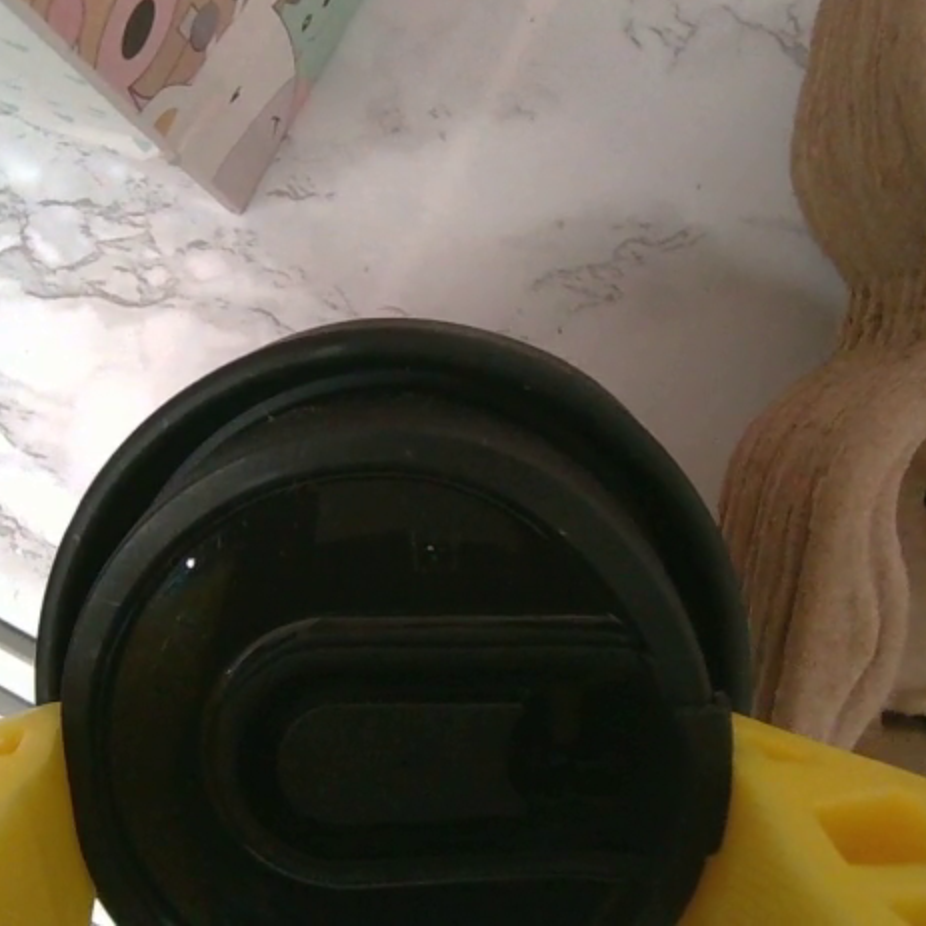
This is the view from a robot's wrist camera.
| gap fingertips the takeout coffee at <397, 667> | 0.8 inches. |
